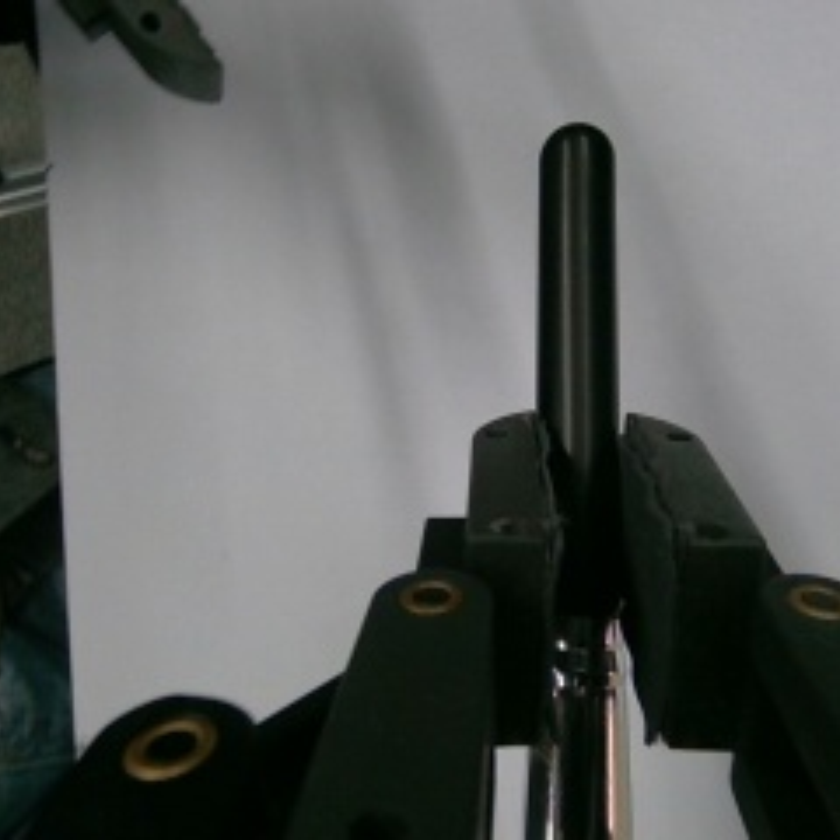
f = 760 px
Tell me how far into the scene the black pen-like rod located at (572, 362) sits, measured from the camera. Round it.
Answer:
The black pen-like rod located at (572, 362) sits about 9 centimeters away.
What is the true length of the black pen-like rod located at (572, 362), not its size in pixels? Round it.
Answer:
I'd say 6 centimeters.
